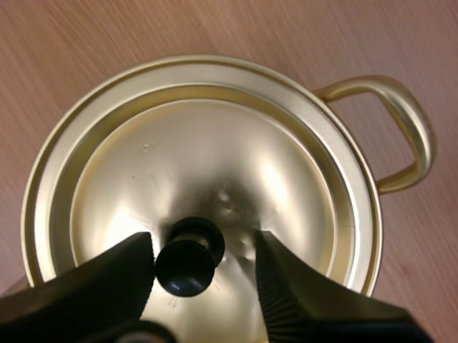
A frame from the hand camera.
Edge to edge, the black knob at (x=188, y=260) spans 0.019 meters.
From where the picture was taken, the black knob at (x=188, y=260) is about 0.098 meters away.
